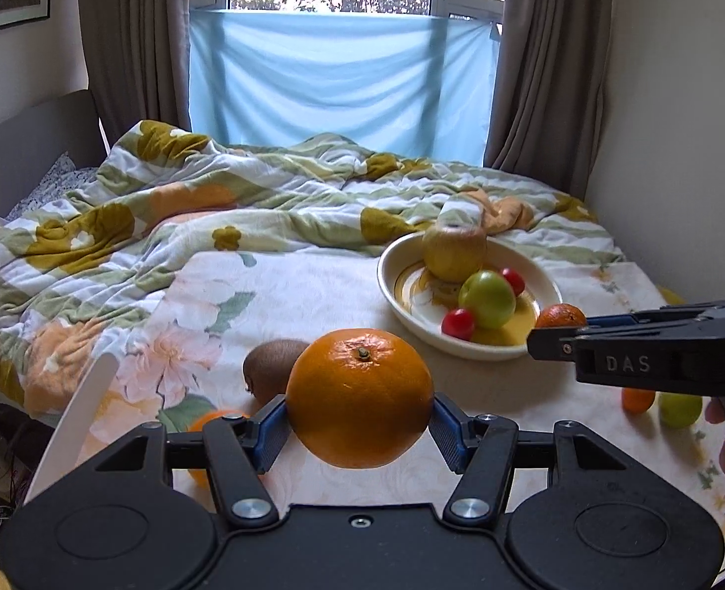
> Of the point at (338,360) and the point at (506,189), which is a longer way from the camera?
the point at (506,189)
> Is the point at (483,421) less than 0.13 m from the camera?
yes
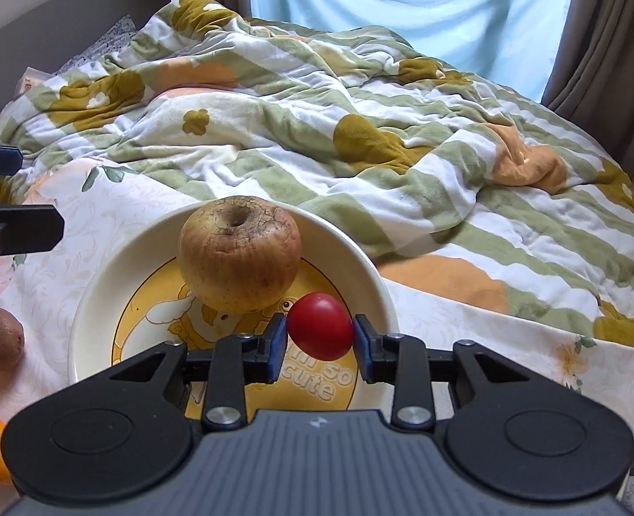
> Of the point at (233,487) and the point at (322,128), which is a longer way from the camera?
the point at (322,128)
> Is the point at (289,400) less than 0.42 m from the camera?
yes
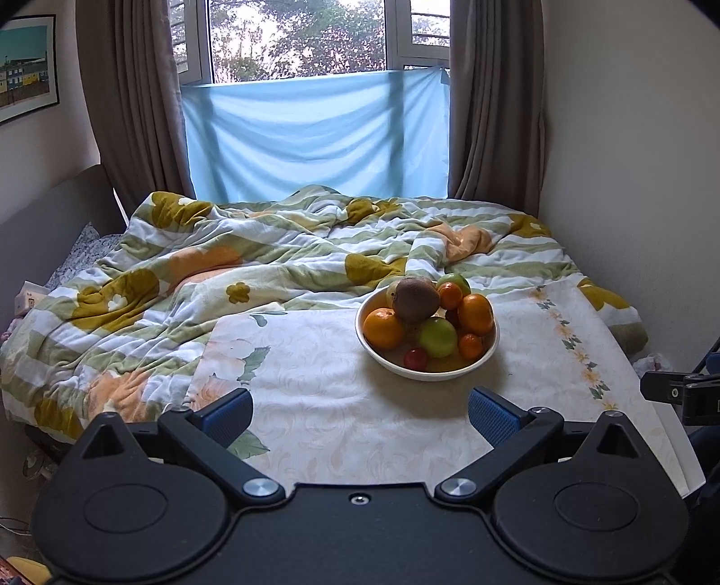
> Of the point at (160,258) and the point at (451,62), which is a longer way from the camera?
the point at (451,62)
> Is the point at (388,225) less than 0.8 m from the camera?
no
